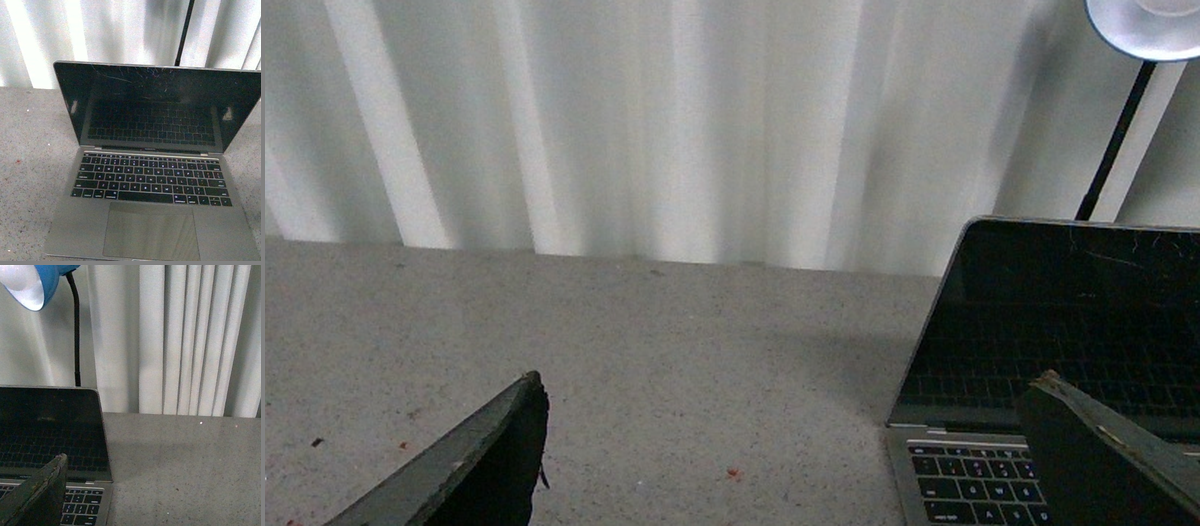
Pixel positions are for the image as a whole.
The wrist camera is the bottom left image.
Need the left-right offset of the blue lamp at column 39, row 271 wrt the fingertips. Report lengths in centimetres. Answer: 15.4 cm left
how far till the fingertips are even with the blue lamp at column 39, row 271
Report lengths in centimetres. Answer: ~30.6 cm
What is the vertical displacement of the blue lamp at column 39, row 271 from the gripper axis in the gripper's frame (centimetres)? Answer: 5.7 cm up
